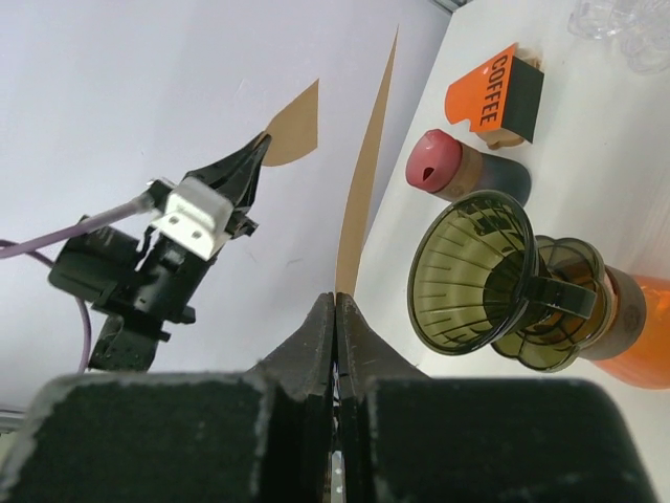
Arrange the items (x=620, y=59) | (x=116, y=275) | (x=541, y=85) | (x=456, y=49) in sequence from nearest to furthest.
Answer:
1. (x=116, y=275)
2. (x=620, y=59)
3. (x=541, y=85)
4. (x=456, y=49)

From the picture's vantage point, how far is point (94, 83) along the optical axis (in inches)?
26.38

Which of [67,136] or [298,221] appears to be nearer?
[67,136]

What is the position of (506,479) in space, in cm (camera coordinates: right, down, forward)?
(1.2, 1.6, 2.9)

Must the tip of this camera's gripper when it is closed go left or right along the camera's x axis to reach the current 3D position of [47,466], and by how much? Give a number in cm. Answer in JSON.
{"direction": "left", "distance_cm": 2.0}

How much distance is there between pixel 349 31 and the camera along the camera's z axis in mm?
782

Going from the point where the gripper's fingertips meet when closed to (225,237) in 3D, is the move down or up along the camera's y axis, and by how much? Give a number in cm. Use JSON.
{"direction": "up", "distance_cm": 3.1}

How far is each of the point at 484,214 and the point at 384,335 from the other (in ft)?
1.458

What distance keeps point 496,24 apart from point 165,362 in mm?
862

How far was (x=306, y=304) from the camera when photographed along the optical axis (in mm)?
890

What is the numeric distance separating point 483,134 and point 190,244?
0.402 m

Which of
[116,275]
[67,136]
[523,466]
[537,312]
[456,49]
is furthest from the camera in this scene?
[456,49]

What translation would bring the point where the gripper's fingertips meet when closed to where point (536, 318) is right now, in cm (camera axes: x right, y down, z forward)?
(12.5, 2.3, 10.7)

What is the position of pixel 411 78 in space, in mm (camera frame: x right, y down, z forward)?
(150, -363, 842)

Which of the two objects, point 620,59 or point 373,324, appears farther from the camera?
point 373,324

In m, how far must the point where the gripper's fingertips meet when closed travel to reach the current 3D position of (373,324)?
0.589

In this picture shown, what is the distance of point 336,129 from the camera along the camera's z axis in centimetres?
82.0

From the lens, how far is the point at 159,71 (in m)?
0.696

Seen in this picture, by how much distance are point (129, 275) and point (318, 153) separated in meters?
0.515

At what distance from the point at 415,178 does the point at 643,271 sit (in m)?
0.245

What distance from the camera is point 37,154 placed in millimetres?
667

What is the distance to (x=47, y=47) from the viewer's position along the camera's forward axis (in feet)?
2.095

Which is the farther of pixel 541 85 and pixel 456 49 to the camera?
pixel 456 49

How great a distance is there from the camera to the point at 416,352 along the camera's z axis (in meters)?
0.596

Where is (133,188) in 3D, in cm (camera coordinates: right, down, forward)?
(-36.7, -11.8, 72.5)

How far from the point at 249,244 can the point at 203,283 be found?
0.118 m

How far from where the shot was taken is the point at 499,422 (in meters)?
0.031
